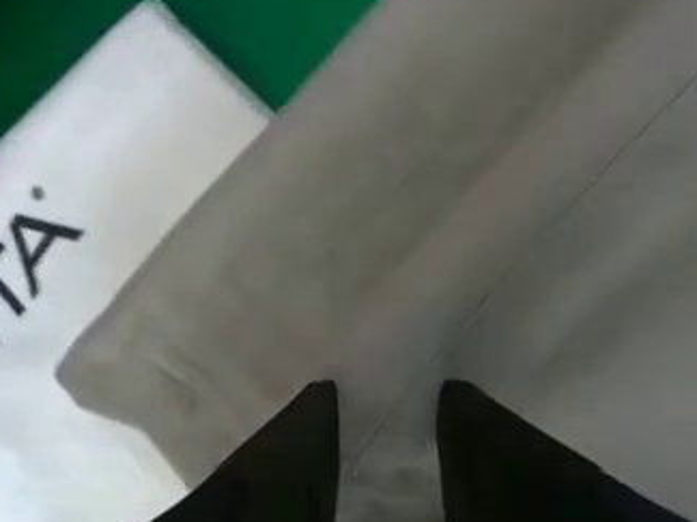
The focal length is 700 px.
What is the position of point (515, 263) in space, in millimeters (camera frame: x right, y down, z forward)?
(33, 1, 142)

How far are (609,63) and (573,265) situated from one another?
0.133ft

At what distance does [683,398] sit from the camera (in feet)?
0.438

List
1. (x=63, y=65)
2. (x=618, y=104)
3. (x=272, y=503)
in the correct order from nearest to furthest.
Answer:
(x=272, y=503), (x=618, y=104), (x=63, y=65)

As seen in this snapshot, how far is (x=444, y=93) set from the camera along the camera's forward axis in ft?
0.487

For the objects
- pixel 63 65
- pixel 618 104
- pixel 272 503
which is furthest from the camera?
pixel 63 65

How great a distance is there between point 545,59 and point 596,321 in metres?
0.054

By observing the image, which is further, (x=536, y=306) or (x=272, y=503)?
(x=536, y=306)

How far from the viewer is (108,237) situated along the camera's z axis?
0.186m

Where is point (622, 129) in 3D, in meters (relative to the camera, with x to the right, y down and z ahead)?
(0.053, -0.025, 0.138)

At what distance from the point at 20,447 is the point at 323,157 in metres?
0.122

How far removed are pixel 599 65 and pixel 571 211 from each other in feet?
0.097

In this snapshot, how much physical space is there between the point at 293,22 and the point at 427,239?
6.6 centimetres

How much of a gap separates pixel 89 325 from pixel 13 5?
9.3 cm

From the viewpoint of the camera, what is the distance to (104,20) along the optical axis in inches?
7.35

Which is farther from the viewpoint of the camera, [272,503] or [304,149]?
[304,149]

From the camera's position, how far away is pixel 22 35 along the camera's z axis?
0.634 ft

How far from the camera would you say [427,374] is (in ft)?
0.472

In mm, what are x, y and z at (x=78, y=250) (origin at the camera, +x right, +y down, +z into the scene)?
(-74, -3, 188)

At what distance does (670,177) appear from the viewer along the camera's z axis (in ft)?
0.445

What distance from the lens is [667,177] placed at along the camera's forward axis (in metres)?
0.136

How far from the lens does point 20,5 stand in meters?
0.193

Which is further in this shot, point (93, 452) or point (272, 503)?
point (93, 452)
